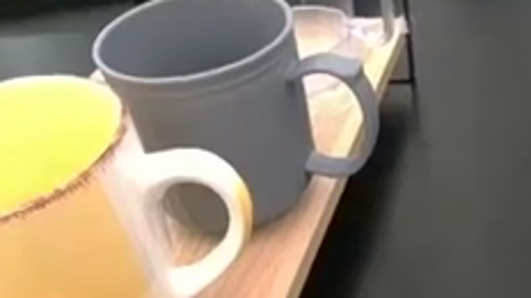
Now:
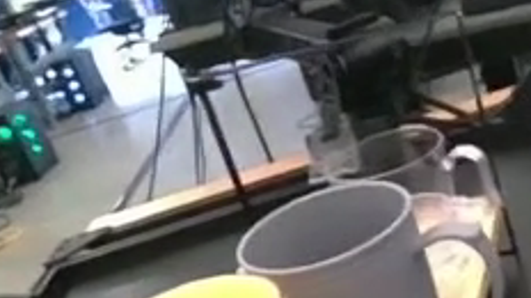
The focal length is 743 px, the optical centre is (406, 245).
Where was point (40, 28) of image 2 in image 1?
out of view
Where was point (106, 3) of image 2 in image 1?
out of view
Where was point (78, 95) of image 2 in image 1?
out of view
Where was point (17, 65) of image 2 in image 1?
out of view
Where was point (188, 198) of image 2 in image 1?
out of view
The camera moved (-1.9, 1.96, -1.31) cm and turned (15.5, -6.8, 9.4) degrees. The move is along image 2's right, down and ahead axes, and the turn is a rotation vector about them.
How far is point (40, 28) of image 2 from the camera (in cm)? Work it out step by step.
Match in image 1: out of view, so can't triangulate
Depth ≈ 490.9 cm
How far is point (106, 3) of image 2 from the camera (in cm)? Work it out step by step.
Match in image 1: out of view, so can't triangulate
Depth ≈ 497.8 cm
